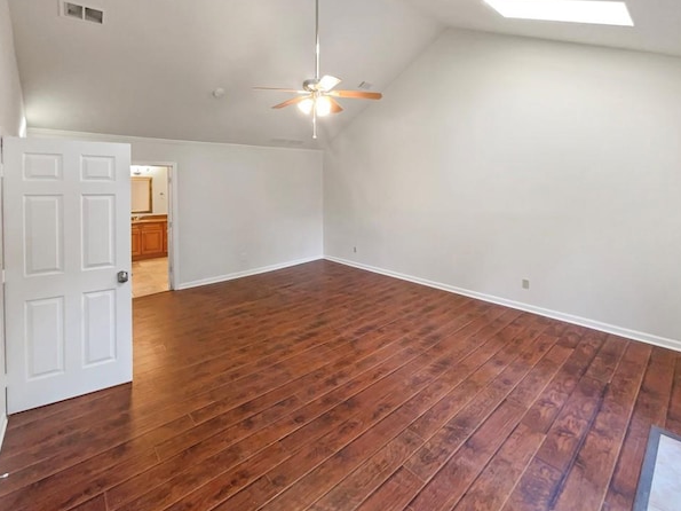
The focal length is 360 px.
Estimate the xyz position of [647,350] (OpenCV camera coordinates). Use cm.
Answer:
(334, 103, 390)

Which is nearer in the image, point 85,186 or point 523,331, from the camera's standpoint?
point 85,186

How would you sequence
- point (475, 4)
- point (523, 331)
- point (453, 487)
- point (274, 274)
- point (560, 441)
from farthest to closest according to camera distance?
point (274, 274), point (523, 331), point (475, 4), point (560, 441), point (453, 487)

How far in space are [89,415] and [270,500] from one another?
170 centimetres

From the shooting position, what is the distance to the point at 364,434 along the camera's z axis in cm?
258

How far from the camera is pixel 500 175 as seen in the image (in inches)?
201

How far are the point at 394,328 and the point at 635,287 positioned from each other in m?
2.79

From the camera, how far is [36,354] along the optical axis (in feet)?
9.31

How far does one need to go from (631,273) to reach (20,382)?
5952 mm

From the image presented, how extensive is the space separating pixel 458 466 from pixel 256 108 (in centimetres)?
518

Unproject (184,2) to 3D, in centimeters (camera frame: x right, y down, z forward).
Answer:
(-147, -238, 345)

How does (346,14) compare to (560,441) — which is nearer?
(560,441)

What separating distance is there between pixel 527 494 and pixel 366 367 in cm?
168

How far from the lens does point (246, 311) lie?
5.08m

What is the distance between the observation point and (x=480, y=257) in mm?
5504

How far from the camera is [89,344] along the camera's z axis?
3.06 m

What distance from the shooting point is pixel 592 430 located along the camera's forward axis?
8.66 feet

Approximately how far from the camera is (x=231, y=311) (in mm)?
5086

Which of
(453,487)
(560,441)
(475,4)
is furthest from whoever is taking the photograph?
(475,4)

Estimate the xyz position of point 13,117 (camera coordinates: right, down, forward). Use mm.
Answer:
(-2842, -1200, 3220)

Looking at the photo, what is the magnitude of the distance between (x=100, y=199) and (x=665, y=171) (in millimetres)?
5466

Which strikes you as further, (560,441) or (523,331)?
(523,331)

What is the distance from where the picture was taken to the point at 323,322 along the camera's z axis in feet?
15.3
